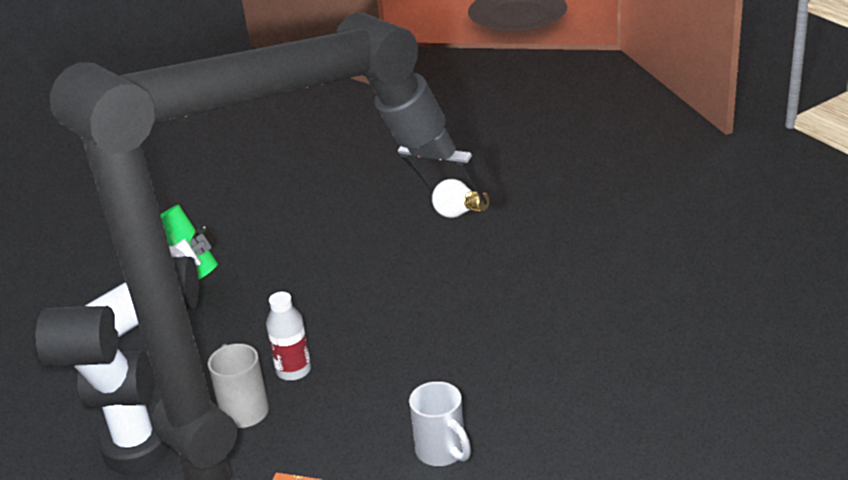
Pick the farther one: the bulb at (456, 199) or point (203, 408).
The bulb at (456, 199).

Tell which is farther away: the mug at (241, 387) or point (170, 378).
The mug at (241, 387).

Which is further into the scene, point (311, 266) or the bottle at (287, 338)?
Point (311, 266).

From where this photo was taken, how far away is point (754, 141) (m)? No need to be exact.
Around 2.2 metres.

